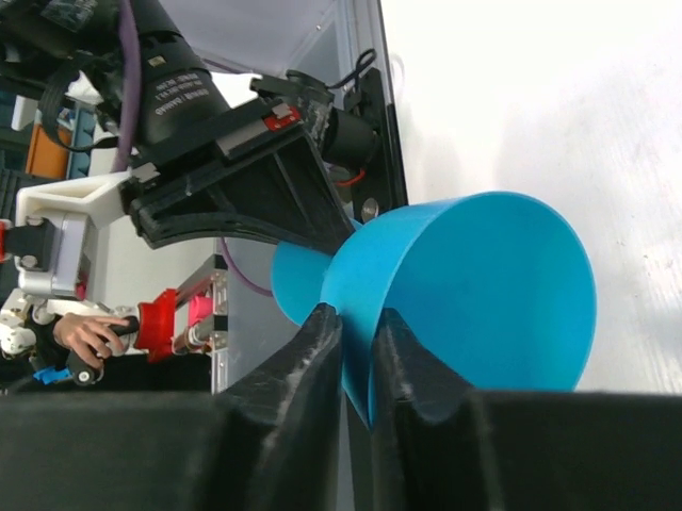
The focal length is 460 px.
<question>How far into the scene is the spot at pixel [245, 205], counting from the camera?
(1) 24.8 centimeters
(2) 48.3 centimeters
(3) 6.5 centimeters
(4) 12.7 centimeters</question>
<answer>1</answer>
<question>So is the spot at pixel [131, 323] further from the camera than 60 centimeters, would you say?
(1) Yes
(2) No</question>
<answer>1</answer>
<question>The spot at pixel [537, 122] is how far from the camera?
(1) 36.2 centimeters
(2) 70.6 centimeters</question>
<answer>1</answer>
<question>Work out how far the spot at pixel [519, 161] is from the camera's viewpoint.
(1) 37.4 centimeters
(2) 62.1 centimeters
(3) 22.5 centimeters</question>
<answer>1</answer>
